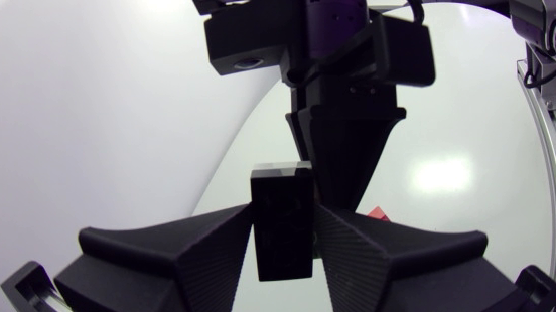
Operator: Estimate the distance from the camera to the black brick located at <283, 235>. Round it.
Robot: Somewhere near 0.11 metres.
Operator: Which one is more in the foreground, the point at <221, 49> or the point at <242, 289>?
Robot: It's the point at <221, 49>.
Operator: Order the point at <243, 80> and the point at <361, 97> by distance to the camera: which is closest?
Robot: The point at <361, 97>, I think.
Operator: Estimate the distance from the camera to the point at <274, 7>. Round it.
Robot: Estimated at 0.10 metres.
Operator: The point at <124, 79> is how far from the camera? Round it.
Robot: Somewhere near 0.59 metres.
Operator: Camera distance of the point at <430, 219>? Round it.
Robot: About 0.24 metres.
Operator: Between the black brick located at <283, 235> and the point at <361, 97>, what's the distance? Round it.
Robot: It's about 0.08 metres.
